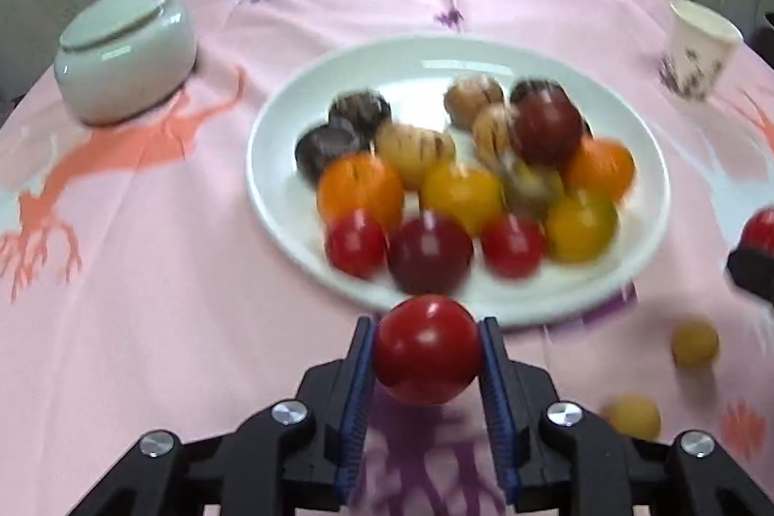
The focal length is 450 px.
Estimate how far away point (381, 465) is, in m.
0.162
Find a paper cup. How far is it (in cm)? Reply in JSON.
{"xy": [704, 38], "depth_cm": 29.6}
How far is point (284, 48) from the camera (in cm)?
36.5
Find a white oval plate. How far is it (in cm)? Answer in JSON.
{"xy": [410, 71], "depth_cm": 33.2}
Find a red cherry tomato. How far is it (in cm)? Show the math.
Pixel: (426, 349)
Edges: (374, 350), (480, 350)
Size in pixels = 480 − 374 = 106 px
Actual size ≈ 2.6 cm
Distance from the camera = focal length × actual size ÷ size in pixels = 450 × 2.6 ÷ 106 = 11.0 cm
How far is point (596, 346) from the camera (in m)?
0.202
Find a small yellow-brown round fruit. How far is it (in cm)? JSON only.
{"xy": [632, 414], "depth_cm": 15.9}
